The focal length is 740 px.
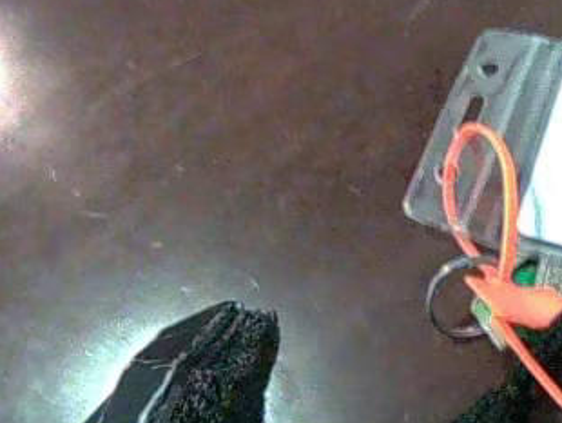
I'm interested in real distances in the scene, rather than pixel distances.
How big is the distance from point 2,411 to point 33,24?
0.12 meters

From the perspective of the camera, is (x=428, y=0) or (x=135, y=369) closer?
(x=135, y=369)

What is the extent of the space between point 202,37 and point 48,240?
6.9 cm

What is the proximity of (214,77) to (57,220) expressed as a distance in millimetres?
56

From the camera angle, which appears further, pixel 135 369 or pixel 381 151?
pixel 381 151

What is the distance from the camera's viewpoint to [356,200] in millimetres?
176

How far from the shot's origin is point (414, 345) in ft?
0.51

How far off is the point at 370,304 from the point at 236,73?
0.08 m

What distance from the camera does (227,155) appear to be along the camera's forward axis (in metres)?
0.19

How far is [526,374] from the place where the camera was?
138 mm

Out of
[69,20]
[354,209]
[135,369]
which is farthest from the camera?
[69,20]

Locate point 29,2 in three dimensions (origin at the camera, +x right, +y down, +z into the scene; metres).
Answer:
(-0.076, -0.064, 0.243)

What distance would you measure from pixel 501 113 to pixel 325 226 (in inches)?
1.96

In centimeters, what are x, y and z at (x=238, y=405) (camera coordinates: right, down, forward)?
(-0.5, 2.3, 8.9)

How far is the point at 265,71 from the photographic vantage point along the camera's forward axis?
20.3 cm

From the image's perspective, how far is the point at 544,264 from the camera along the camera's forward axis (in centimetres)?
15.0

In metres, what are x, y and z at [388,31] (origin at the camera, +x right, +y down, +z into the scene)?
(0.029, -0.047, 0.198)

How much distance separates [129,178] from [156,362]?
0.12 meters

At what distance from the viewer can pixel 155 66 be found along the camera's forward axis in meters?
0.21

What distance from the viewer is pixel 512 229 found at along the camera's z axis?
0.15 meters

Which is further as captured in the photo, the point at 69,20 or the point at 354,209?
the point at 69,20

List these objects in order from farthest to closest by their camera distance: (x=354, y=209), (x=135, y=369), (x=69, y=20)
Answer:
(x=69, y=20)
(x=354, y=209)
(x=135, y=369)

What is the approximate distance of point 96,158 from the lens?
0.675 feet
